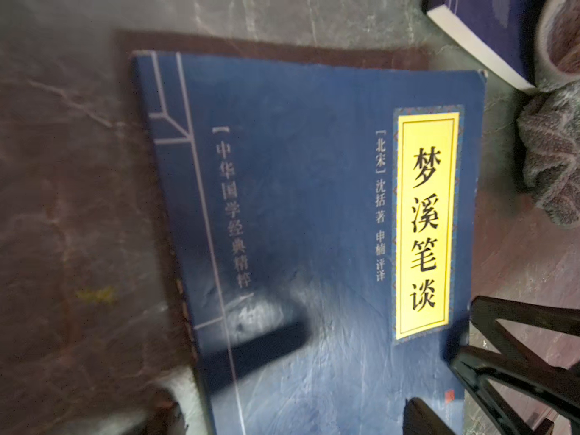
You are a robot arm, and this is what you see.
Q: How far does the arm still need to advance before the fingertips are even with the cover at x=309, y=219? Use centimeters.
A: 3.1 cm
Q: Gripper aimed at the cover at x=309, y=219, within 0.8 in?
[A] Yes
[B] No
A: B
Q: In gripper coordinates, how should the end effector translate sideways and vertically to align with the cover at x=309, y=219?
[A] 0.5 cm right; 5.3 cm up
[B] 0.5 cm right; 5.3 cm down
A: A
